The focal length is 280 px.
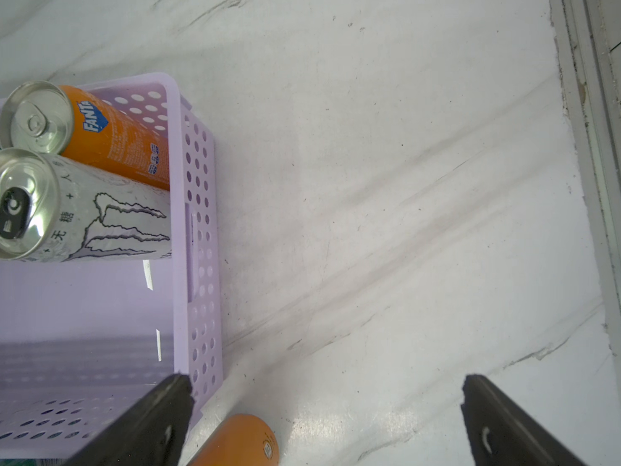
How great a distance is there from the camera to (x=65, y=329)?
0.31 m

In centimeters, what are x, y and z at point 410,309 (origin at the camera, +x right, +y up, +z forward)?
(9.2, -6.5, 25.2)

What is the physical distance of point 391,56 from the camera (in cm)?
27.3

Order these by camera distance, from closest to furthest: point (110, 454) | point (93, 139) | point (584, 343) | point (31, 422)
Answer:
point (110, 454), point (93, 139), point (584, 343), point (31, 422)

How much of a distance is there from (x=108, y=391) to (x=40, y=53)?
368 mm

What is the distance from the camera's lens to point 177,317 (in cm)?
20.2

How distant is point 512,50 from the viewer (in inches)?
10.06

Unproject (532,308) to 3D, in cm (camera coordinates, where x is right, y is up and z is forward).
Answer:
(19.4, -6.1, 23.6)

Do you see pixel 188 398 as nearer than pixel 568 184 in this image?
Yes

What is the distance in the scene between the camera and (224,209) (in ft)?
0.95

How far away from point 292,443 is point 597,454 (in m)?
0.26

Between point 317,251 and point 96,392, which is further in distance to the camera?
point 96,392

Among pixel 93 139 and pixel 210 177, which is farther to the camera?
pixel 210 177

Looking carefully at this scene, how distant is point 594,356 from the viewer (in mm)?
225

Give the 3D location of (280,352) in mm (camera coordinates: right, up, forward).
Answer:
(-27, -105, 270)

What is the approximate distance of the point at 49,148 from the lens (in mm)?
192

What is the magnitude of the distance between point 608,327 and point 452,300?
0.13 meters

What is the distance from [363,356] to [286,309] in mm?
82

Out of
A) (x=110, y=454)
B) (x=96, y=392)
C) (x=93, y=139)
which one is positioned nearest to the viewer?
(x=110, y=454)

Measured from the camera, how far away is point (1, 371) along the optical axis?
31.9cm

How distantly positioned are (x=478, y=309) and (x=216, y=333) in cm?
23.7

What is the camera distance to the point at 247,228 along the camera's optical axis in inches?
11.18

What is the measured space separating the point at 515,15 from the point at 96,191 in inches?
14.78
